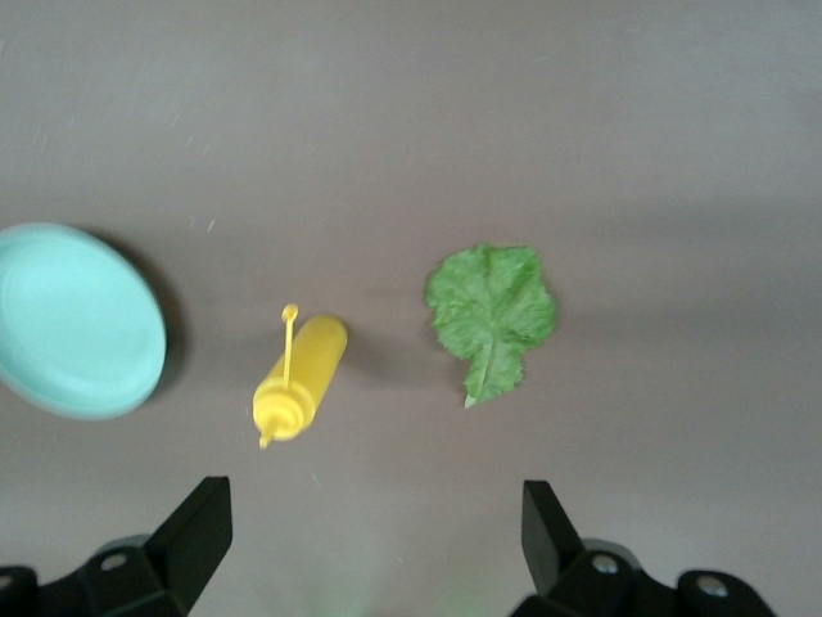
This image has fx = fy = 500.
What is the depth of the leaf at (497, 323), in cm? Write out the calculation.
Real size: about 14.2 cm
Endpoints: (469, 249), (520, 380)
Apparent size = sqrt((520 - 469)^2 + (380 - 249)^2) = 141 px
Distance = focal length * real size / apparent size = 500 * 14.2 / 141 = 50.4 cm
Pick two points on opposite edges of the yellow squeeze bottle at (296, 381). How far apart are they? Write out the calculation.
Real size: about 4.7 cm
Endpoints: (270, 372), (325, 391)
Apparent size = sqrt((325 - 270)^2 + (391 - 372)^2) = 58 px
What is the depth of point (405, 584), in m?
0.609
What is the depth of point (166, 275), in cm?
49.0
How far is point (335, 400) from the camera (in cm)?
52.6
